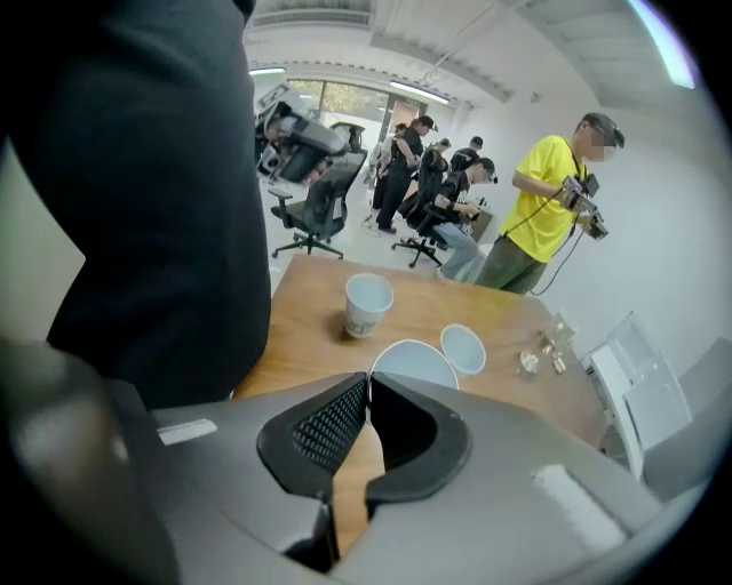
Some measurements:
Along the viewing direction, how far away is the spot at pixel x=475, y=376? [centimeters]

It's 27.5 cm away.

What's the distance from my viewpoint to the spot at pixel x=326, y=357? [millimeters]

Somewhere near 253 mm.

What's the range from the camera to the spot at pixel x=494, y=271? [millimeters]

Estimated at 964 mm.

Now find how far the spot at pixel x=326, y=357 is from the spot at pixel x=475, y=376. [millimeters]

It comes to 275 mm.

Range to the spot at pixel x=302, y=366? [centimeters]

I'd estimate 23.3 cm.

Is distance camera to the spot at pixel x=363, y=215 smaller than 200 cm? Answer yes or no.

No

